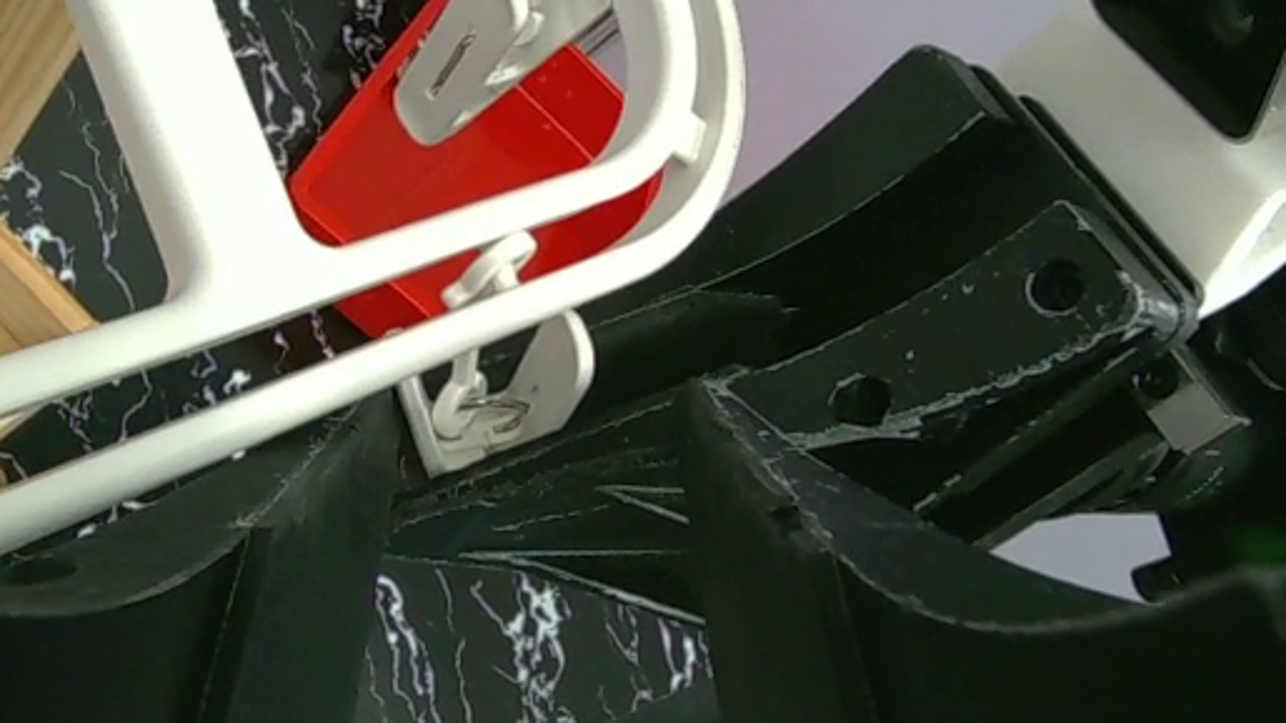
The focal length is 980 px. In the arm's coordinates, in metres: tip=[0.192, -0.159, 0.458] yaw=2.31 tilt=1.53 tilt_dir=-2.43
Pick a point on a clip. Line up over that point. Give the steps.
Clip: at (551, 376)
Where the gripper would land: (441, 457)
Error right in the picture ≈ 0.010 m
Error up in the picture ≈ 0.012 m
Picture right, in the arm's axes = (cos(yaw), sin(yaw)) = (cos(2.31), sin(2.31)) = (-0.674, 0.739)
Picture up, in the arm's axes = (-sin(yaw), cos(yaw)) = (-0.739, -0.674)
Move = error right * picture right + error up * picture up = 0.010 * (-0.674, 0.739) + 0.012 * (-0.739, -0.674) = (-0.016, -0.001) m
New position = tip + move = (0.192, -0.159) + (-0.016, -0.001) = (0.176, -0.160) m
Length of the move = sqrt((-0.016)^2 + (-0.001)^2) = 0.016 m
Lined up to begin with (within 0.02 m)? 0.016 < 0.02, so yes
